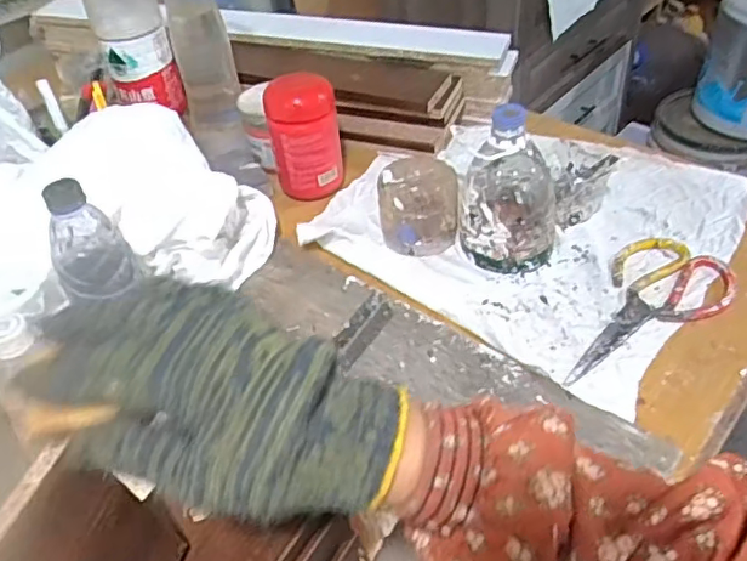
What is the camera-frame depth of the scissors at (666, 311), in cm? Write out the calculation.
Edge pixels: (564, 378), (735, 295)
Actual span across the line of sight ≈ 18.6 cm
Span in the image = √((735 − 564)² + (378 − 295)²) = 190 px
Focal length ≈ 700 px
Depth = focal length × actual span / span in the image = 700 × 18.6 / 190 = 68.5 cm
